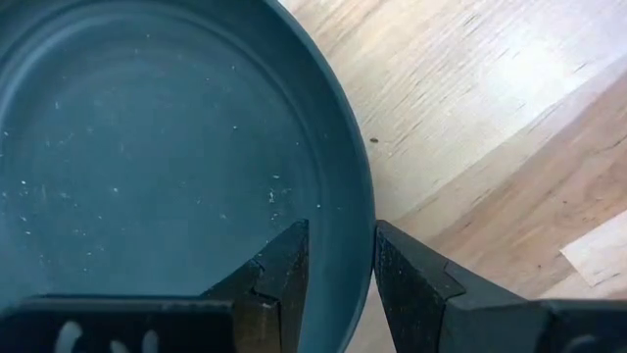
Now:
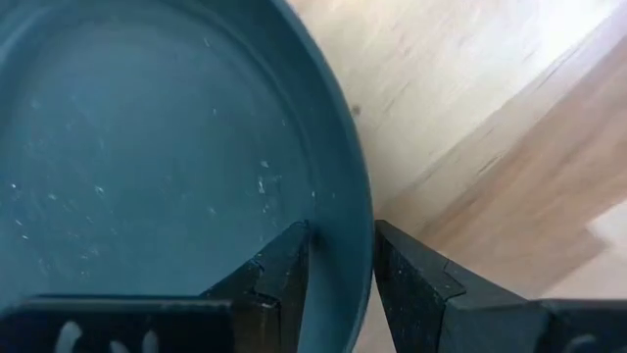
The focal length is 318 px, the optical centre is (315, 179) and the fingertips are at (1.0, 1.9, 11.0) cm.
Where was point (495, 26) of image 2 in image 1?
[495, 81]
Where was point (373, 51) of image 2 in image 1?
[391, 94]
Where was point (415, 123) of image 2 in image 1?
[423, 156]
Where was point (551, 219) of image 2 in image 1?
[531, 244]
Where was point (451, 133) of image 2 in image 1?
[453, 167]
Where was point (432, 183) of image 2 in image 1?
[433, 209]
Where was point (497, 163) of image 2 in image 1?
[489, 195]
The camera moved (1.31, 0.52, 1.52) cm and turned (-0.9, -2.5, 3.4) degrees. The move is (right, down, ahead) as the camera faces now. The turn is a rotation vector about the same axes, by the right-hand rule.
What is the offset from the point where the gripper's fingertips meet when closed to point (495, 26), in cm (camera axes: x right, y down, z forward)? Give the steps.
Same point in image 1: (495, 81)
Lens distortion: small
Corrected for the turn = (495, 81) rotated by (0.9, 2.5, -3.4) degrees = (508, 62)
Shift in y = 62 − 26 = 36 px
Pixels from centre = 62 − 179 = -117 px
Depth = (focal length × move down − pixels from centre × move ahead) ÷ shift = (318 × 0.52 − (-117) × 1.52) ÷ 36 = (165.36 − (-177.84)) ÷ 36 = 343.2 ÷ 36 = 9.5 cm
Right of the camera = (x − centre x) × depth ÷ focal length = (495 − 315) × 9.5 ÷ 318 = 5.4 cm
Down from the camera = (y − centre y) × depth ÷ focal length = (26 − 179) × 9.5 ÷ 318 = -4.6 cm
From the fingertips = (right, down, depth) − fingertips = (5.4, -4.6, 9.5) − (1.0, 1.9, 11.0) = (4.4, -6.5, -1.5) cm
Is that point where the fingertips would close? no
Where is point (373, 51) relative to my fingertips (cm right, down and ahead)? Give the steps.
Same point in image 1: (391, 94)
Lens distortion: small
Corrected for the turn = (391, 94) rotated by (0.9, 2.5, -3.4) degrees = (401, 83)
Shift in y = 83 − 51 = 32 px
Pixels from centre = 83 − 179 = -96 px
Depth = (focal length × move down − pixels from centre × move ahead) ÷ shift = (318 × 0.52 − (-96) × 1.52) ÷ 32 = (165.36 − (-145.92)) ÷ 32 = 311.28 ÷ 32 = 9.7 cm
Right of the camera = (x − centre x) × depth ÷ focal length = (373 − 315) × 9.7 ÷ 318 = 1.8 cm
Down from the camera = (y − centre y) × depth ÷ focal length = (51 − 179) × 9.7 ÷ 318 = -3.9 cm
From the fingertips = (right, down, depth) − fingertips = (1.8, -3.9, 9.7) − (1.0, 1.9, 11.0) = (0.8, -5.8, -1.3) cm
Is that point where the fingertips would close? no
